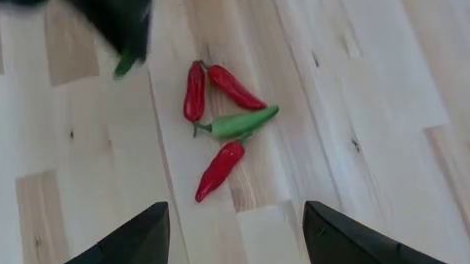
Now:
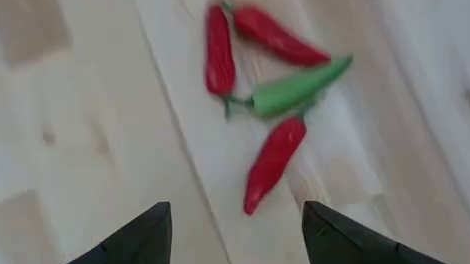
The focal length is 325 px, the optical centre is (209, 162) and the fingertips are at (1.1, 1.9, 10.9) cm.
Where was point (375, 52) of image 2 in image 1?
[296, 106]
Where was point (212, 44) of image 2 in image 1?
[191, 87]
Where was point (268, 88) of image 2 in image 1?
[223, 120]
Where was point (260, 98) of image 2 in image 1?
[216, 126]
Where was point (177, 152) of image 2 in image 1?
[157, 155]
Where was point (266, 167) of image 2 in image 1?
[214, 172]
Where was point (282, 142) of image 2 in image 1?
[227, 157]
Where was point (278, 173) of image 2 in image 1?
[222, 177]
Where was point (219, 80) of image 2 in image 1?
[192, 111]
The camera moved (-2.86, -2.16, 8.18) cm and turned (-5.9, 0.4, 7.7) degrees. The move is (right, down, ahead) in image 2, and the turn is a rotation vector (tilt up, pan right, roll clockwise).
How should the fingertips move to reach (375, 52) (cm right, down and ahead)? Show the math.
Match in image 1: (296, 106)
Lens distortion: small
With the camera's turn undone = (296, 106) rotated by (5.9, -0.4, -7.7) degrees = (285, 60)
Disparity in x = 285 - 375 = -90 px
Pixels from centre = 285 - 209 = 76 px
Depth = (focal length * move right - pixels from centre * move ahead) / disparity = (325 * (-2.86) - 76 * 8.18) / (-90) = (-929.5 - 621.68) / (-90) = -1551.18 / (-90) = 17.2 cm
Right of the camera = (x - centre x) * depth / focal length = (375 - 209) * 17.2 / 325 = 8.8 cm
Down from the camera = (y - centre y) * depth / focal length = (52 - 162) * 17.2 / 325 = -5.8 cm
From the fingertips = (right, down, depth) - fingertips = (8.8, -5.8, 17.2) - (1.1, 1.9, 10.9) = (7.7, -7.7, 6.3) cm
If I closed now, would that point be between the fingertips? no
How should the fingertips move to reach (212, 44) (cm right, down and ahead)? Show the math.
Match in image 1: (191, 87)
Lens distortion: small
With the camera's turn undone = (191, 87) rotated by (5.9, -0.4, -7.7) degrees = (176, 54)
Disparity in x = 176 - 212 = -36 px
Pixels from centre = 176 - 209 = -33 px
Depth = (focal length * move right - pixels from centre * move ahead) / disparity = (325 * (-2.86) - (-33) * 8.18) / (-36) = (-929.5 - (-269.94)) / (-36) = -659.56 / (-36) = 18.3 cm
Right of the camera = (x - centre x) * depth / focal length = (212 - 209) * 18.3 / 325 = 0.2 cm
Down from the camera = (y - centre y) * depth / focal length = (44 - 162) * 18.3 / 325 = -6.6 cm
From the fingertips = (right, down, depth) - fingertips = (0.2, -6.6, 18.3) - (1.1, 1.9, 10.9) = (-0.9, -8.5, 7.4) cm
If I closed now, would that point be between the fingertips? no
